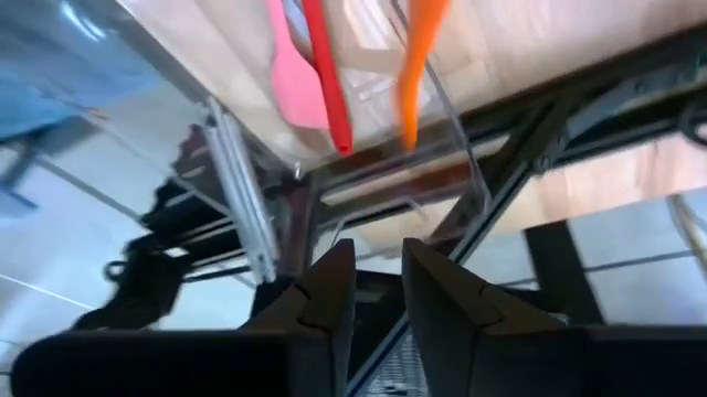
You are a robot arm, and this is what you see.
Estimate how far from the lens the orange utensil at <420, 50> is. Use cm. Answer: 23.4cm
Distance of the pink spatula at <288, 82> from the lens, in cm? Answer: 25.4cm
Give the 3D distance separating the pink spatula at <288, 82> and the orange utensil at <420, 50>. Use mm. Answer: 93mm
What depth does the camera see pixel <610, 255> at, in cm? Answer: 143.5cm
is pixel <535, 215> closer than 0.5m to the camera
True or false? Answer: true
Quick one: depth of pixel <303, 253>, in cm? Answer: 29.3cm
